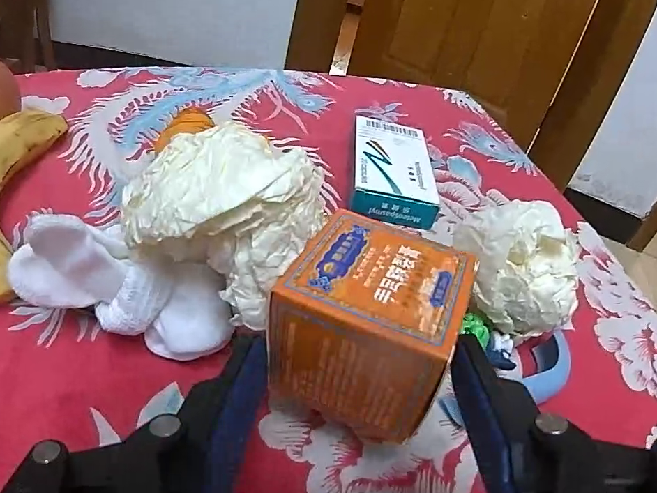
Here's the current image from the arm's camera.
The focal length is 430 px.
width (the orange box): 4.5 cm
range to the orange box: 9.7 cm
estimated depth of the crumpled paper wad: 10.6 cm
